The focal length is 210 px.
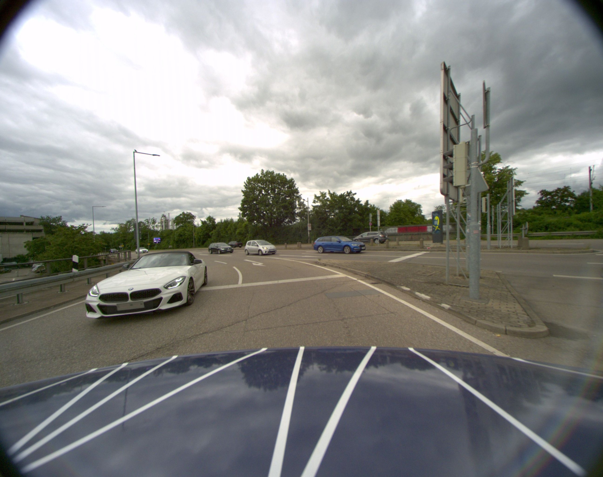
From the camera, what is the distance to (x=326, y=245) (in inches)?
696

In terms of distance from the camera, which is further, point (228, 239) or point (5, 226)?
point (5, 226)

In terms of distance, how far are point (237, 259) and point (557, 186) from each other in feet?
153

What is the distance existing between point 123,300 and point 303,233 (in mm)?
36444

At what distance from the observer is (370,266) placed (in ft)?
30.0

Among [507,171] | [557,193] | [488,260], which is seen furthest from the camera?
[557,193]

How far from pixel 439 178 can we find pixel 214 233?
61.8 meters

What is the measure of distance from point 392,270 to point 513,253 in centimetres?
889

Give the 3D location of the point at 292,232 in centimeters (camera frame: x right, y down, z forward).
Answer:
(-213, -169, 4247)

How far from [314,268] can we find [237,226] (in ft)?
162

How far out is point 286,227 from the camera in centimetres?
4384

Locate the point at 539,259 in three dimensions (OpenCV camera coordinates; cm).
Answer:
(1047, 82, 936)

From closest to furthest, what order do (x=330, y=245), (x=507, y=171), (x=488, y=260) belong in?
(x=488, y=260)
(x=330, y=245)
(x=507, y=171)

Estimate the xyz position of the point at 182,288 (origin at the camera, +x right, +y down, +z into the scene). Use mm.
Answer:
(-2740, 1087, 4823)

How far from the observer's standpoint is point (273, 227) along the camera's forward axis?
46.6m

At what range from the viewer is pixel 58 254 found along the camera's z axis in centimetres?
3032

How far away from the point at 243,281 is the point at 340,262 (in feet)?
16.5

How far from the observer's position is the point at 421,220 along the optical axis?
163ft

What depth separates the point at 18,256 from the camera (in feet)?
231

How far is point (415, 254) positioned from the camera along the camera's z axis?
13.5 m

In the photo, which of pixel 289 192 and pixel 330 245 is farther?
pixel 289 192

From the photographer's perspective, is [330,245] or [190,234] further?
[190,234]

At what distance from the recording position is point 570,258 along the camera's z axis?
30.5 ft
